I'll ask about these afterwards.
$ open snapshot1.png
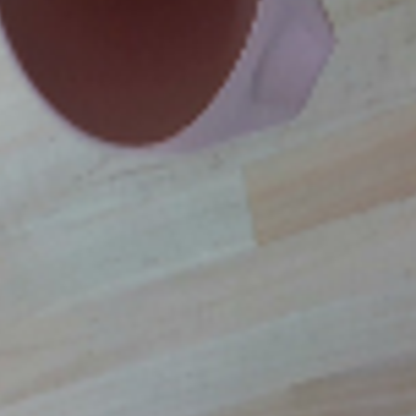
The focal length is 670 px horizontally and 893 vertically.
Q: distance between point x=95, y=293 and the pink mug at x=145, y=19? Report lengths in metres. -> 0.122 m
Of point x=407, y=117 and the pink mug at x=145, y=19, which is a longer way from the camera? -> point x=407, y=117
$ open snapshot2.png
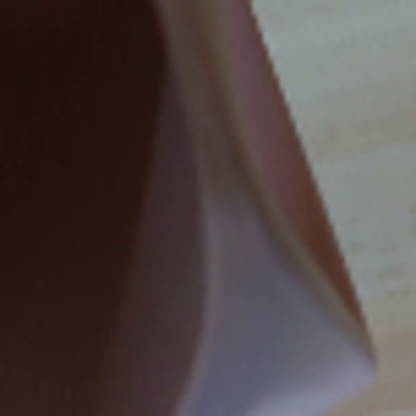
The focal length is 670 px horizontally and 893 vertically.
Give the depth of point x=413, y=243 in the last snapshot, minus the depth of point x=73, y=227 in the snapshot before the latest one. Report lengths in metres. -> -0.149 m
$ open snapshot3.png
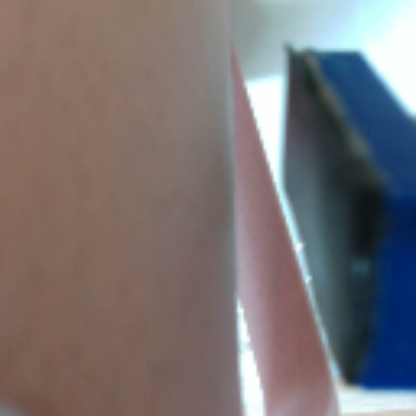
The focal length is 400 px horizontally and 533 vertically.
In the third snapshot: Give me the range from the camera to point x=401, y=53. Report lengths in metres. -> 0.227 m
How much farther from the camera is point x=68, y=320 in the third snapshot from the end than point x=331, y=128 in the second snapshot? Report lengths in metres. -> 0.182 m
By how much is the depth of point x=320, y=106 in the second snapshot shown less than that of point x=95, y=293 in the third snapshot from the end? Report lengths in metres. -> 0.178 m
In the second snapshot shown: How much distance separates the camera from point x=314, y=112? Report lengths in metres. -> 0.154 m
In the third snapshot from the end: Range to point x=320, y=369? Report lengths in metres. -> 0.351 m
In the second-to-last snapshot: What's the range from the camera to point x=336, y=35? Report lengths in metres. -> 0.146 m
